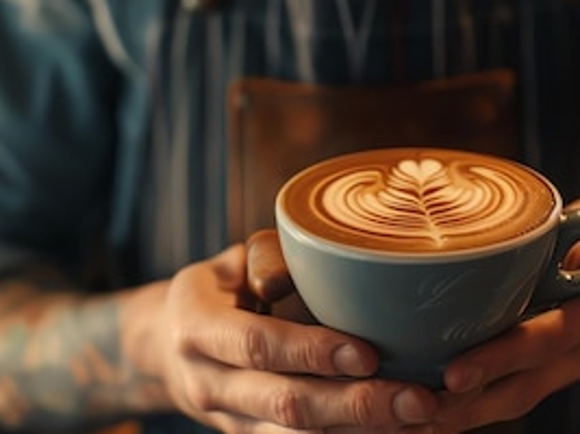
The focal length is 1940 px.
approx. length of the espresso drink - 10.7 centimetres
est. distance the espresso drink near (420, 200) to the ceramic cup near (433, 248) - 2.5 centimetres
